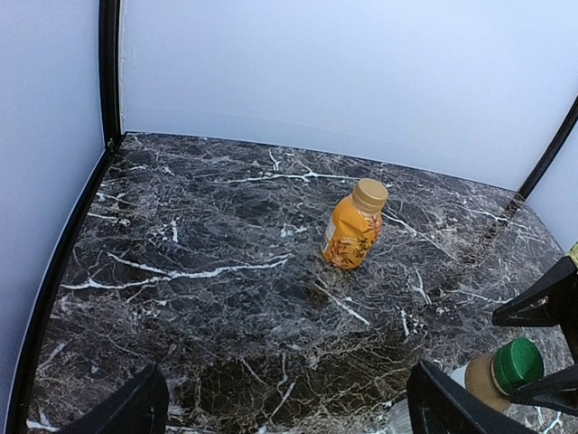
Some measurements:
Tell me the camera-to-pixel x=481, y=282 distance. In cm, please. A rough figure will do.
45
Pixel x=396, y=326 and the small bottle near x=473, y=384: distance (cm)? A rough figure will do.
19
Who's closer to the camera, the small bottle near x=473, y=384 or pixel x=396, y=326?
small bottle near x=473, y=384
